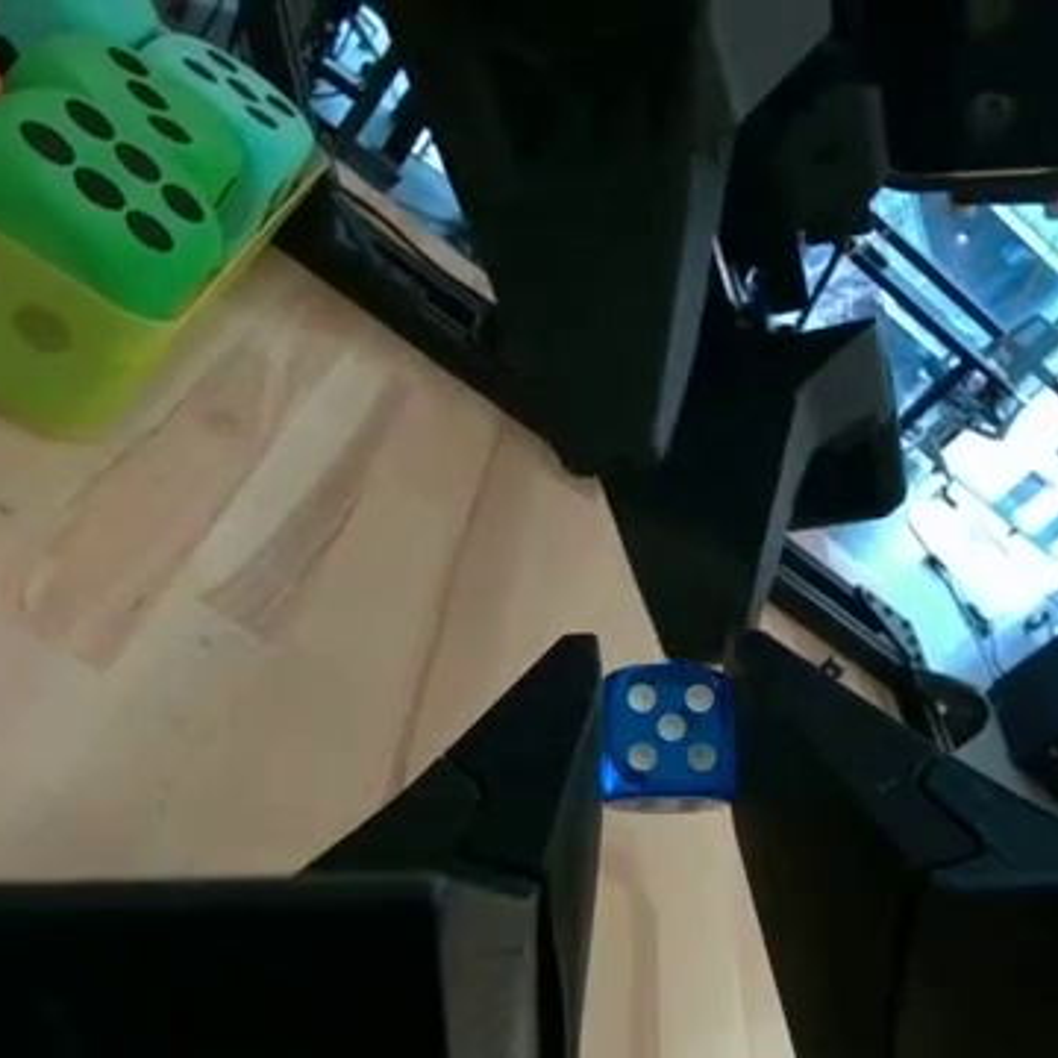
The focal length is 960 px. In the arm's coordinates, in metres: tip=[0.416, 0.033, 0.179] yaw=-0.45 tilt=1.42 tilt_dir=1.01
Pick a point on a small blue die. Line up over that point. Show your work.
Small blue die: at (668, 733)
Spot straight below the gripper: below the picture
Offset right in the picture ≈ -0.005 m
Offset up in the picture ≈ -0.012 m, after correcting for the viewing angle (in raw pixels, the point is above the landing spot)
Picture right, in the arm's axes = (cos(yaw), sin(yaw)) = (cos(-0.45), sin(-0.45)) = (0.900, -0.435)
Picture up, in the arm's axes = (-sin(yaw), cos(yaw)) = (0.435, 0.900)
Move = offset right × picture right + offset up × picture up = -0.005 × (0.900, -0.435) + (-0.012) × (0.435, 0.900) = (-0.010, -0.009) m
Target = tip + move = (0.416, 0.033) + (-0.010, -0.009) = (0.406, 0.024) m
Distance to move = √((-0.010)² + (-0.009)²) = 0.013 m
Already lined up (within 0.02 m)? 0.013 < 0.02, so yes
